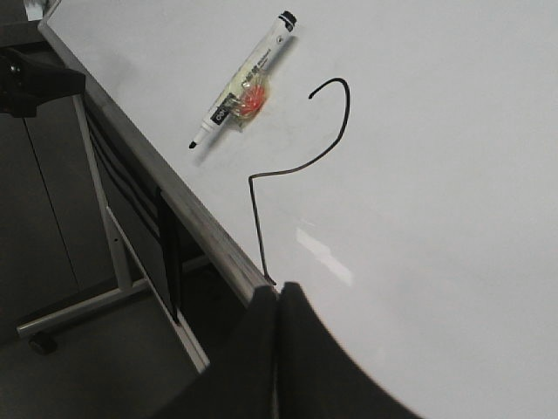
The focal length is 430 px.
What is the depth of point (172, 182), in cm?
38.9
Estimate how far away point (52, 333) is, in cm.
123.8
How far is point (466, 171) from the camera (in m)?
0.241
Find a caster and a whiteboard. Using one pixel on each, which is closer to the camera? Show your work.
Caster: pixel (41, 342), depth ≈ 119.4 cm
Whiteboard: pixel (415, 236), depth ≈ 24.4 cm
Depths: 24.4 < 119.4
Closer to the camera: whiteboard
